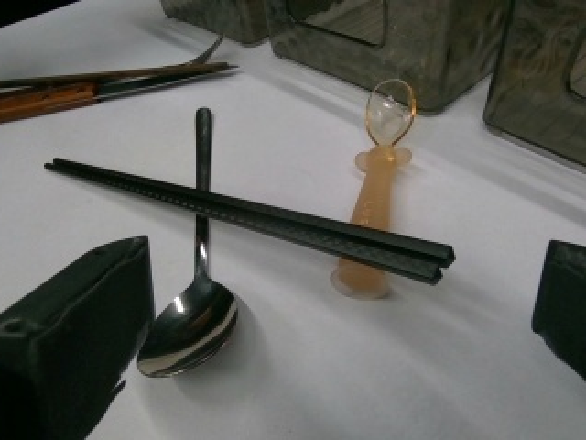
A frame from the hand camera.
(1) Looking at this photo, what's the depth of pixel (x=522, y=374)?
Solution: 4.9 inches.
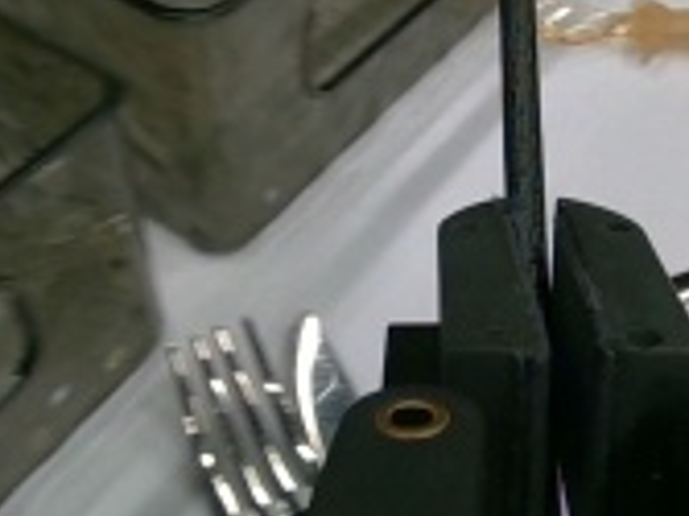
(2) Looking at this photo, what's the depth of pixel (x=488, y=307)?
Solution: 3.2 inches.
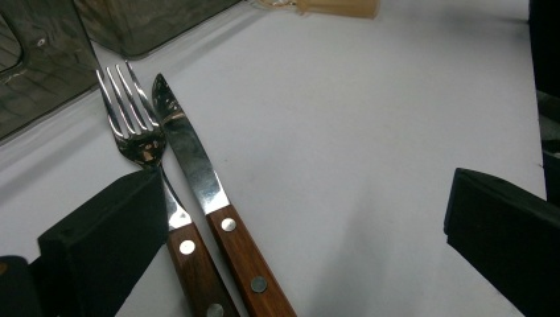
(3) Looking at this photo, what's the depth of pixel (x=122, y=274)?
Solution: 2.5 inches.
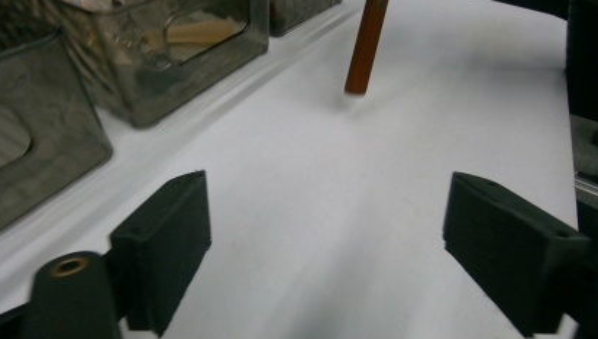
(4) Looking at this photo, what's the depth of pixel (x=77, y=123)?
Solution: 6.4 inches.
